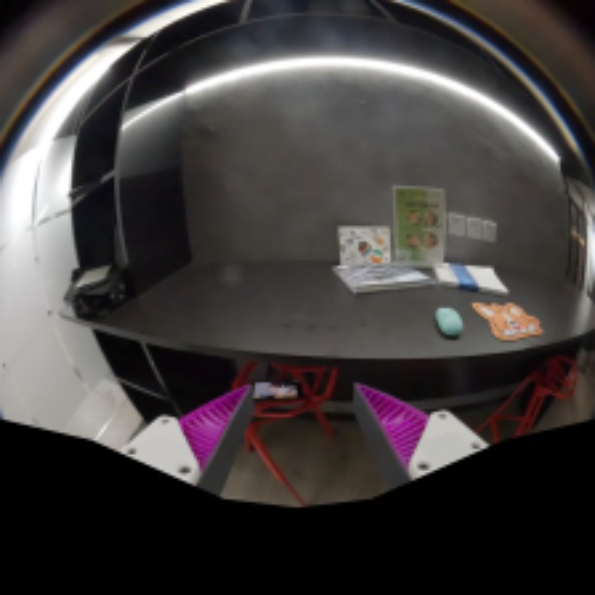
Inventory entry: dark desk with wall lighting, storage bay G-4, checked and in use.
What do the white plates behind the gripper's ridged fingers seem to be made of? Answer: They seem to be made of hard plastic.
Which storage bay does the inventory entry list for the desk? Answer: Bay G-4
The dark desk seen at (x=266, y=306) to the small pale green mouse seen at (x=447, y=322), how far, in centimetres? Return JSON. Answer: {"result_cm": 43.6}
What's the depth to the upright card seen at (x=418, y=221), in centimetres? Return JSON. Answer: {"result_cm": 75.0}
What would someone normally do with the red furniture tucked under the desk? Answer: It looks like seating, so people would normally sit on it.
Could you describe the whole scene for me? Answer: A gripper with two ridged purple fingers faces a long dark desk set against a dark grey wall, with a bright strip of light curving overhead. On the desk are a pale green mouse, an orange animal-shaped mat, some papers and upright cards, and a black object at the left end. Red-framed seats stand underneath.
